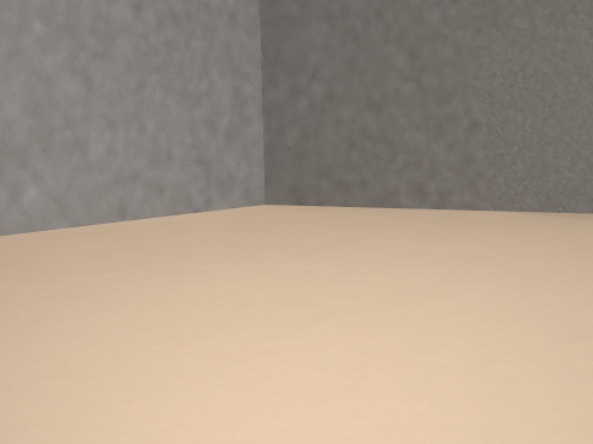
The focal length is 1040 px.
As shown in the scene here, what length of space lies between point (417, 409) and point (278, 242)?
230cm

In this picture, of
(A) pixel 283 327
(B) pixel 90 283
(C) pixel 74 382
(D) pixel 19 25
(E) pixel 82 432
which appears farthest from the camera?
(D) pixel 19 25

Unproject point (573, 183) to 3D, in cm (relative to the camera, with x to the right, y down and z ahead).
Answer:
(123, -18, 475)

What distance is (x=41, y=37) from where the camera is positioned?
4.49 metres

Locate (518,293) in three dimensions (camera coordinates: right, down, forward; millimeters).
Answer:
(527, 161, 2611)

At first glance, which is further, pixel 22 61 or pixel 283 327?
pixel 22 61

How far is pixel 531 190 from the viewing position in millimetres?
4870

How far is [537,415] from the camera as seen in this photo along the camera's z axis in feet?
5.13

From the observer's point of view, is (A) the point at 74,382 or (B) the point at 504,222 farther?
(B) the point at 504,222

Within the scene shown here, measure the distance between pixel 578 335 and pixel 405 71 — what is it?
10.6ft

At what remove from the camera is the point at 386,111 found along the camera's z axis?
5.28m

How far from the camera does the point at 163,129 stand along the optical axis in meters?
5.14

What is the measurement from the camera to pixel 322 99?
551cm

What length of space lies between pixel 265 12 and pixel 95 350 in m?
3.87

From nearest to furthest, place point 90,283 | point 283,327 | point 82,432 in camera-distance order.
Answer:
point 82,432
point 283,327
point 90,283

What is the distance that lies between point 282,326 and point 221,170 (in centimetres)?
328

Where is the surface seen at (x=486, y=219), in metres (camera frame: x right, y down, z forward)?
(0.81, -0.02, 4.57)

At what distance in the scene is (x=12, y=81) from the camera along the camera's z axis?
438 centimetres

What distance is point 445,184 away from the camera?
513 cm

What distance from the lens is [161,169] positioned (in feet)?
16.9

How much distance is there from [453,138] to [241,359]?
3.29 metres

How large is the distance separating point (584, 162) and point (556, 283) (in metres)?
2.08

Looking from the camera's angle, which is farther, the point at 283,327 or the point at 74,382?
the point at 283,327
